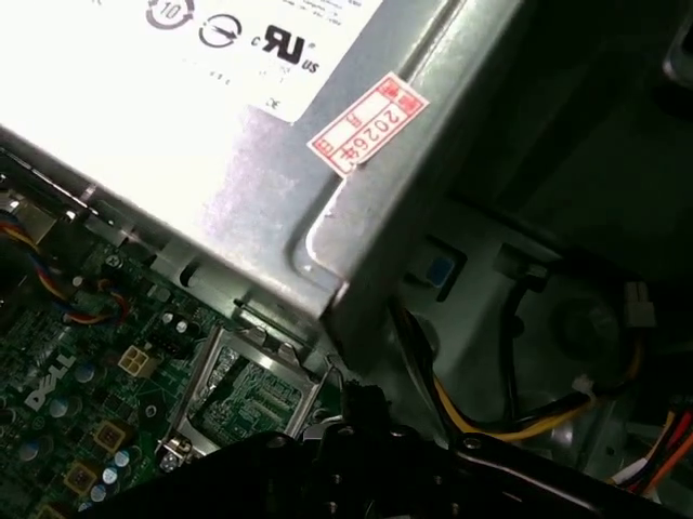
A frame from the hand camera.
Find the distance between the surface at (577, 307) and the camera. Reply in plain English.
The surface at (577, 307) is at a depth of 19.8 centimetres.

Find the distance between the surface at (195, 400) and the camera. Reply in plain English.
The surface at (195, 400) is at a depth of 18.3 centimetres.

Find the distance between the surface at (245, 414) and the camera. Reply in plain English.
The surface at (245, 414) is at a depth of 18.1 centimetres.

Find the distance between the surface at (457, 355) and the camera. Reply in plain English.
The surface at (457, 355) is at a depth of 19.4 centimetres.

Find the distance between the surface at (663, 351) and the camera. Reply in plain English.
The surface at (663, 351) is at a depth of 18.0 centimetres.

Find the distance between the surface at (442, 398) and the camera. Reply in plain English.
The surface at (442, 398) is at a depth of 16.2 centimetres.

